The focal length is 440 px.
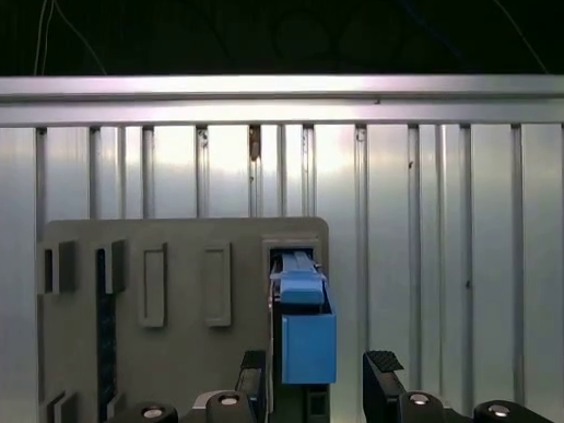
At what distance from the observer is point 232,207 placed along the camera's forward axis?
12.81 inches

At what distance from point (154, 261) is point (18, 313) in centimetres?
11.5

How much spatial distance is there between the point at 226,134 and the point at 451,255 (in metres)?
0.19

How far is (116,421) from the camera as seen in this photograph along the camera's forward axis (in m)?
0.10

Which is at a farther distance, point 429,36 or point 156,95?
point 429,36

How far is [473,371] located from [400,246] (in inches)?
4.39

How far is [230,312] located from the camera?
30.7 centimetres

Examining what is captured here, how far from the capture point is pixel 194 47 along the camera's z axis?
1.16m

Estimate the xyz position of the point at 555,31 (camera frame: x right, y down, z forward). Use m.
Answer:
(0.751, -0.495, 1.156)

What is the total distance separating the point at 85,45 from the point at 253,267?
1098mm

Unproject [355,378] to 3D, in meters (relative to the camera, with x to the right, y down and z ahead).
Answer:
(0.056, 0.126, 0.328)

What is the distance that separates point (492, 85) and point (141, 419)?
0.33m

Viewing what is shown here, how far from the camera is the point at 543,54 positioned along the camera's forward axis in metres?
1.16

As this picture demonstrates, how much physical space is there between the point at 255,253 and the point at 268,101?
11.4cm

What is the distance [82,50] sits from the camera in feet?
3.80

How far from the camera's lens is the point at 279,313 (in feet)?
0.55

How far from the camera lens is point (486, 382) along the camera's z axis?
330 millimetres

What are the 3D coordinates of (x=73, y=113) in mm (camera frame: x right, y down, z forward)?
(-156, -74, 324)

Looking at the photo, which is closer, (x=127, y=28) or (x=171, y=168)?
(x=171, y=168)

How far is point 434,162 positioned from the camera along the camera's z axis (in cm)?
32.7

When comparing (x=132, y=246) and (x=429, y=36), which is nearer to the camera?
(x=132, y=246)
